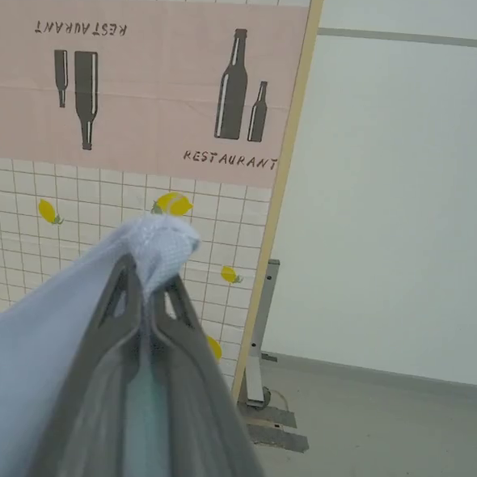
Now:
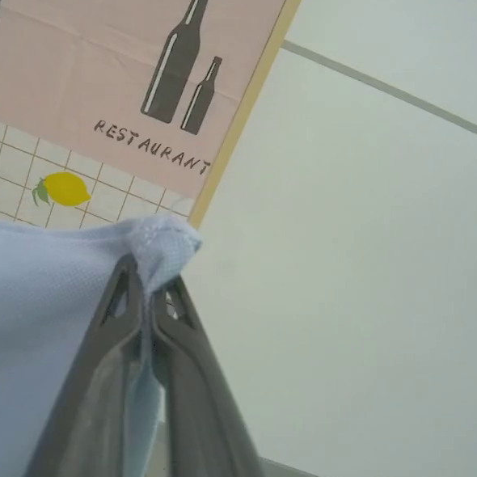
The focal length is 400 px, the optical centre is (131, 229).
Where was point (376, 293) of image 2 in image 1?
[462, 216]
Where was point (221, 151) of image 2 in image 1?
[284, 149]
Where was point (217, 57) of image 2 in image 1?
[263, 82]
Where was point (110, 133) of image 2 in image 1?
[196, 158]
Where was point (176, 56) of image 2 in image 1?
[231, 90]
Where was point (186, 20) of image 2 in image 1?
[232, 62]
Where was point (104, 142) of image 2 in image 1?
[193, 165]
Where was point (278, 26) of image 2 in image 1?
[306, 42]
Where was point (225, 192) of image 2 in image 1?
[301, 165]
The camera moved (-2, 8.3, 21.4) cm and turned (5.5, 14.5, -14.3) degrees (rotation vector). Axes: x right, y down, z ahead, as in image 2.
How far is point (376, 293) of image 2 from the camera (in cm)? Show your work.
In image 1: (462, 216)
Lens distortion: too large to triangulate
Depth by eye ≈ 76.7 cm
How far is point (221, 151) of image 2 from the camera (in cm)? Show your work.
In image 1: (284, 149)
Lens distortion: small
Without the rotation = (284, 149) rotated by (-5.5, -14.5, 14.3) degrees = (185, 217)
Parallax in y = 217 − 151 = 66 px
Pixels from centre = 217 − 229 = -12 px
Depth = (focal length × move down − pixels from centre × move ahead) / parallax = (400 × 8.3 − (-12) × 21.4) / 66 = (3320 − (-256.8)) / 66 = 3576.8 / 66 = 54.2 cm
